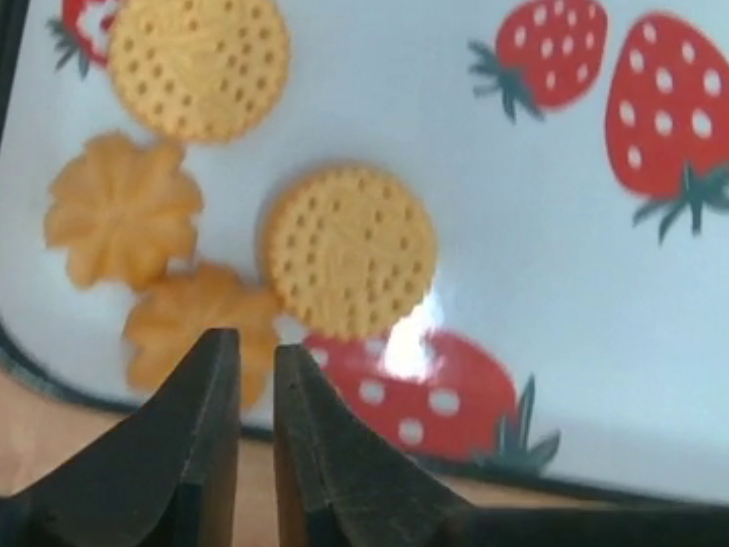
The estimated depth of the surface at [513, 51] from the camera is 256mm.
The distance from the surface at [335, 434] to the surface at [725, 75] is 218mm.
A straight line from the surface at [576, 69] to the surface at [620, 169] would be 32mm long.
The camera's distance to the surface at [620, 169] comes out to 267mm.
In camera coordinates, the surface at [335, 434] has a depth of 100mm.
